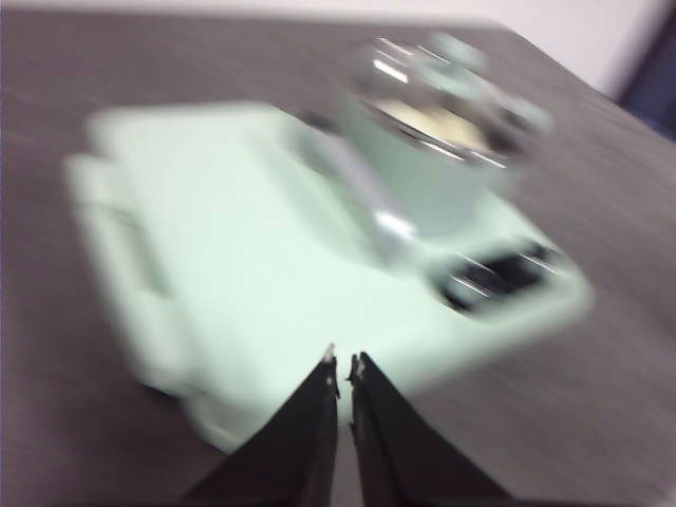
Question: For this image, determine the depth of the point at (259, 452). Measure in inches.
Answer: Close to 3.1 in.

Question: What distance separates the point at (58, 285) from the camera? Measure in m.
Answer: About 0.356 m from the camera.

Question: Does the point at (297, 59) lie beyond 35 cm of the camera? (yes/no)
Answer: Yes.

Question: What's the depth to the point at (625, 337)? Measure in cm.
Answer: 47.8 cm from the camera.

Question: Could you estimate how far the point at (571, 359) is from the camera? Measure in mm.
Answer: Maybe 438 mm.

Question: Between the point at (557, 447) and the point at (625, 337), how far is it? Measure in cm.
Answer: Close to 17.1 cm.

